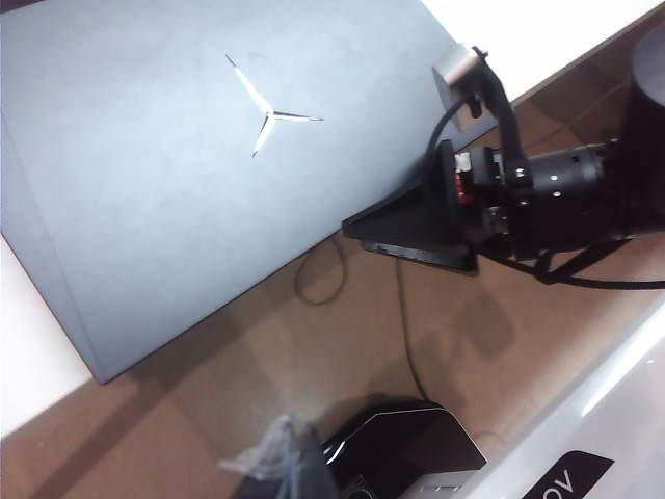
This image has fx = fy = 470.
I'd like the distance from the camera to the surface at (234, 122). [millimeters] 332
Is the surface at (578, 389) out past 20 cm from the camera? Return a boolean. true
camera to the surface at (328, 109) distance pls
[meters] 0.35
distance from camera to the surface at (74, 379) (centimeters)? 27
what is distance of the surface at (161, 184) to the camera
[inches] 12
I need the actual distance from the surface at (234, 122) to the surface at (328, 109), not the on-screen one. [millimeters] 71
